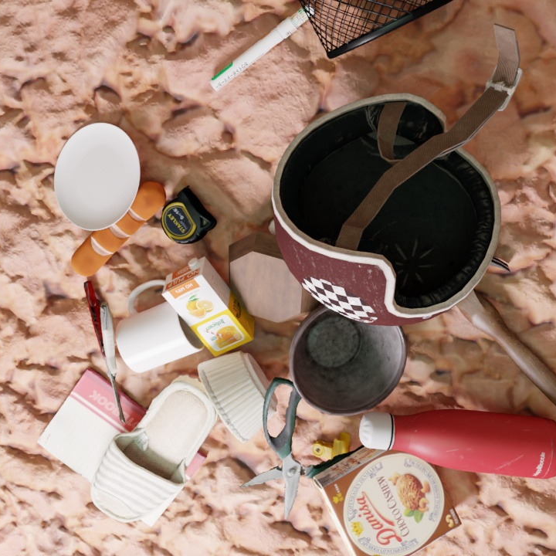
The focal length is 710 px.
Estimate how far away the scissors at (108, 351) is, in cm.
92.3
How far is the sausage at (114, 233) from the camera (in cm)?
90.3
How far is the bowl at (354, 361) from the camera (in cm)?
86.3
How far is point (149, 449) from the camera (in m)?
0.929
